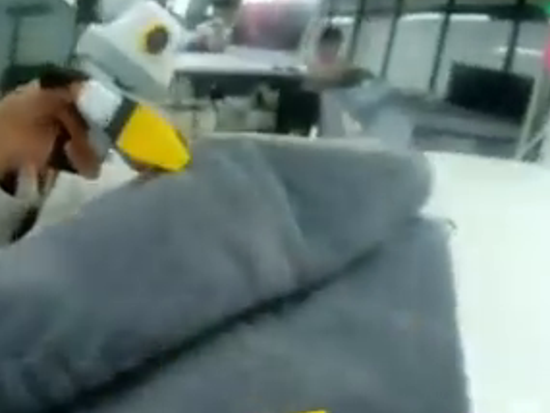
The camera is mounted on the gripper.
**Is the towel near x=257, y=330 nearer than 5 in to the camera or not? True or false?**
False

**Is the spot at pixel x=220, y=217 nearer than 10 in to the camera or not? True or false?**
True

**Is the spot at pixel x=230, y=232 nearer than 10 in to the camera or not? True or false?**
True

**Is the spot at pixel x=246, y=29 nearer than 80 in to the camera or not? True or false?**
True

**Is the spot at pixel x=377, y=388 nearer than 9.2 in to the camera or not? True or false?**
True

